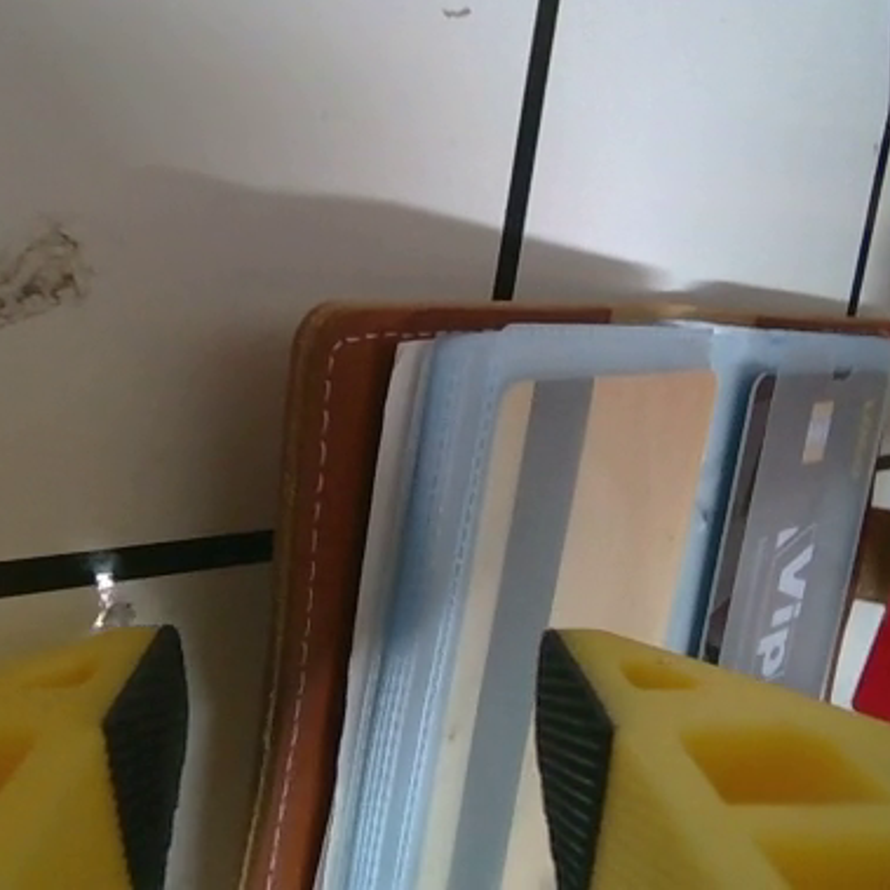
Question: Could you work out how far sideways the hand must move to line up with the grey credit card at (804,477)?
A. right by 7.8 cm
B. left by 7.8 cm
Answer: A

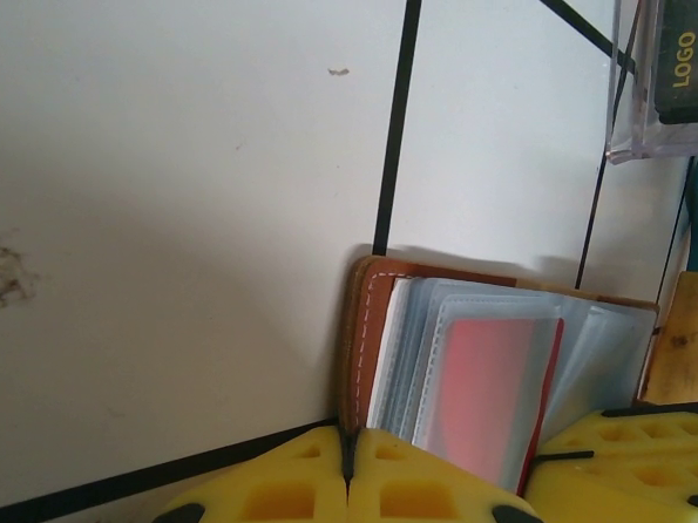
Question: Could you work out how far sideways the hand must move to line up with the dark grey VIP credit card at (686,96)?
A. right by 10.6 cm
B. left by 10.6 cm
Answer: A

